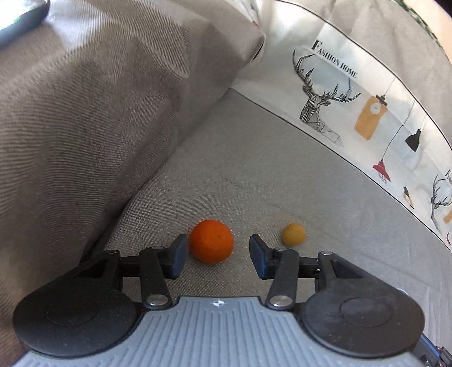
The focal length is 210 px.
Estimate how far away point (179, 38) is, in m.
0.121
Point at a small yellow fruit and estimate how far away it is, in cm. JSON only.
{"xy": [293, 233], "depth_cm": 21.8}
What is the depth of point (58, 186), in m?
0.075
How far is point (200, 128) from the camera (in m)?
0.267
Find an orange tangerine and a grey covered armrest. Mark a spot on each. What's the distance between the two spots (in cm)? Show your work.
Orange tangerine: pixel (211, 242), depth ≈ 17.0 cm
Grey covered armrest: pixel (98, 113), depth ≈ 8.3 cm
Offset across the image ≈ 9.4 cm
Depth offset = 17.0 - 8.3 = 8.7 cm
Straight-line distance = √(offset across the image² + depth offset²) = √(9.4² + 8.7²) = 12.8 cm
